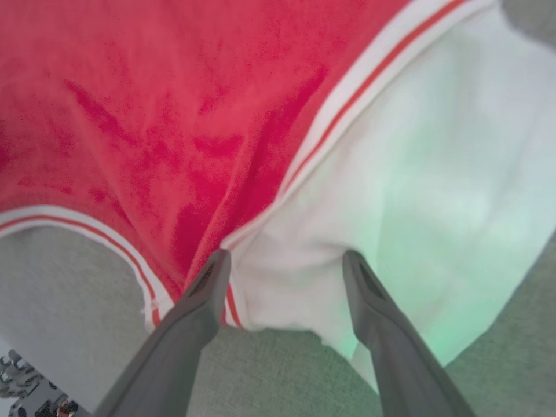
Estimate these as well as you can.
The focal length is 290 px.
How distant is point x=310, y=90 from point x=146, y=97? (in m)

about 0.084 m

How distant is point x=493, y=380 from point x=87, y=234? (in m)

about 0.194 m

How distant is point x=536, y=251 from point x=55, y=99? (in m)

about 0.238 m

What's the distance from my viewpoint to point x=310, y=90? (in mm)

about 108 mm

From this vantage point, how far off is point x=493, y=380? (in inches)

about 3.8 in

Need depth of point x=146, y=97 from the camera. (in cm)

about 14.0 cm

